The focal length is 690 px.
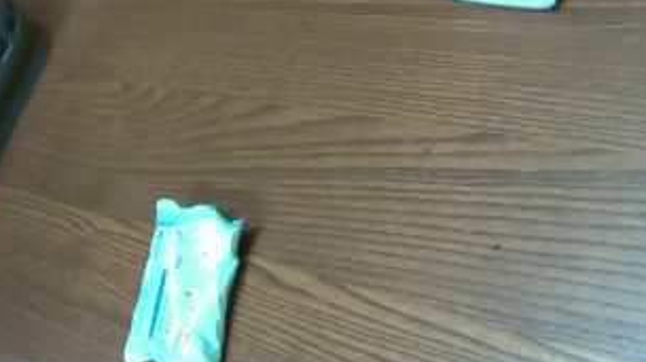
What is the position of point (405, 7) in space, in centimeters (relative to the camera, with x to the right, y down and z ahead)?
(6.4, -13.2, 51.5)

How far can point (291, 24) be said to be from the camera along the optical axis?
57.0 centimetres

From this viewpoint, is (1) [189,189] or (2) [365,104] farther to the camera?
(1) [189,189]

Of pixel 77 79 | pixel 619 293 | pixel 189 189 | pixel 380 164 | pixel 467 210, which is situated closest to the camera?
pixel 619 293

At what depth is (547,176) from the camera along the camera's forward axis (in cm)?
41.8

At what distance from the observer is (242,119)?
565 millimetres

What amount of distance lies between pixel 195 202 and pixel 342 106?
0.144 meters

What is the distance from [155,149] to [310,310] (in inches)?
8.62

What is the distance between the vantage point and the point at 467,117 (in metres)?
0.460

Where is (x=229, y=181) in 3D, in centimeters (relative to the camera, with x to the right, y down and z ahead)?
(-7.2, -0.1, 55.1)

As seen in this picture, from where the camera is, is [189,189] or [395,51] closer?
[395,51]

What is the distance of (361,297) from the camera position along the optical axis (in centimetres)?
46.1

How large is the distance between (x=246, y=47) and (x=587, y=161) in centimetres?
30.6

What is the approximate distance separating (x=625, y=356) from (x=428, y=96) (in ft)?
0.700

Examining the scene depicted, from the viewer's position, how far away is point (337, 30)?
0.542 m

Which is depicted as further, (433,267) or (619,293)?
(433,267)

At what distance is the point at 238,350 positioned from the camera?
0.498 meters

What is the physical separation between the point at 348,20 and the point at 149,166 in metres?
0.213

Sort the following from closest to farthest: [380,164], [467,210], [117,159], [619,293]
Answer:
[619,293] < [467,210] < [380,164] < [117,159]

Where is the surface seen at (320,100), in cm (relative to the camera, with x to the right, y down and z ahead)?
(0.0, -6.2, 52.9)

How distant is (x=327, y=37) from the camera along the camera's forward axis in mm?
546

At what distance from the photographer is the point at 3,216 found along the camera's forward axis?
684mm

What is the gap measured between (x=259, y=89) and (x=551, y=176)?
9.99 inches
